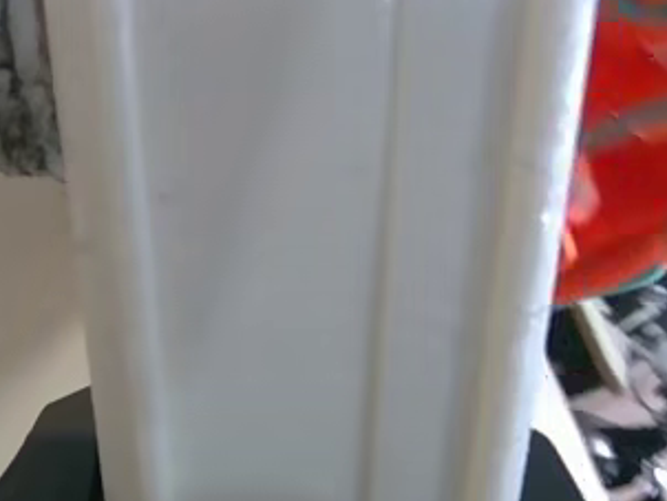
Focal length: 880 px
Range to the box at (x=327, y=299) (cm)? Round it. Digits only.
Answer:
6
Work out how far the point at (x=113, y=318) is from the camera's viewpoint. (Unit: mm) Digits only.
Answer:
57
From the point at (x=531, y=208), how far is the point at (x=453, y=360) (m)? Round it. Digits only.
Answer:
0.01
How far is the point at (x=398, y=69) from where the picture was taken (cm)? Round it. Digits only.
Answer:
6
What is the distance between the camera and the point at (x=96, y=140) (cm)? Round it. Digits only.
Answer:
6
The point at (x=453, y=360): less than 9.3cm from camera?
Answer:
yes
